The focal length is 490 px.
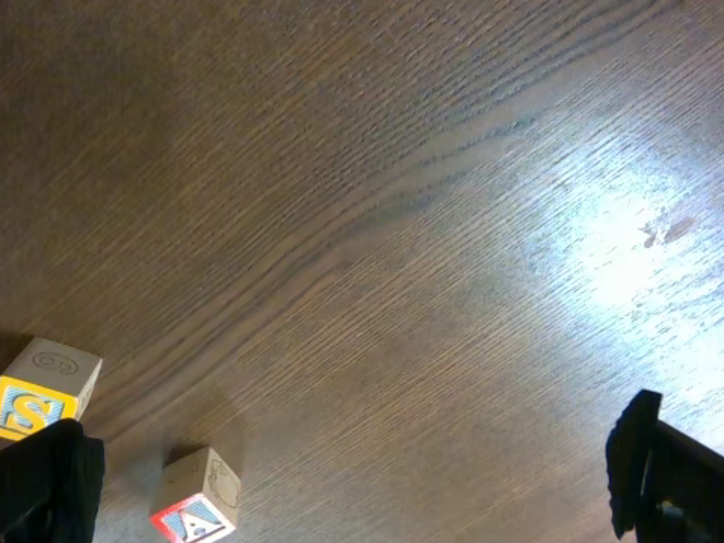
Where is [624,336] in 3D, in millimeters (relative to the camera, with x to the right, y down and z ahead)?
(133, 33, 257)

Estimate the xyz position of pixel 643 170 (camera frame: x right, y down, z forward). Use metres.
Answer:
(0.124, -0.045, 0.223)

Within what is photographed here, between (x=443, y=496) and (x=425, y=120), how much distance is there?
8.18 inches

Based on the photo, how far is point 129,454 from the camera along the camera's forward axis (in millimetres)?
238

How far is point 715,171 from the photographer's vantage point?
0.23 metres

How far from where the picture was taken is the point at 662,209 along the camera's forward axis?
9.15 inches

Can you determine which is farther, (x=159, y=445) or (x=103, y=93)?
(x=159, y=445)

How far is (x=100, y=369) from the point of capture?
214 millimetres

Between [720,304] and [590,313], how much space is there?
0.231 ft

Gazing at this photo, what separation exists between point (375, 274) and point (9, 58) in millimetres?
163

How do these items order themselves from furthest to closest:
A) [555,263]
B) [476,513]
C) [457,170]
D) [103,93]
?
[476,513], [555,263], [457,170], [103,93]

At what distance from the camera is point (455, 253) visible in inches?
8.82

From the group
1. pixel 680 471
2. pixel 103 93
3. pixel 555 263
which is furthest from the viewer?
pixel 555 263

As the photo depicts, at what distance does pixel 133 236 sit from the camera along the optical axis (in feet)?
0.65

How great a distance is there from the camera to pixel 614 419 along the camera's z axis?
0.28m

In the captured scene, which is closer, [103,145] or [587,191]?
[103,145]

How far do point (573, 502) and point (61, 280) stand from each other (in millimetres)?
305

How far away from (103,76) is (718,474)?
0.667 ft

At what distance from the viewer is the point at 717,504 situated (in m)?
0.07

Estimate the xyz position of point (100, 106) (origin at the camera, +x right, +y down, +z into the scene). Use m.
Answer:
(-0.098, -0.062, 0.177)

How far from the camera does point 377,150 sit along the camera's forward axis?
0.20 m

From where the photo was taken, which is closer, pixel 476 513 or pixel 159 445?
pixel 159 445

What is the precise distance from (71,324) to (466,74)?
0.20m
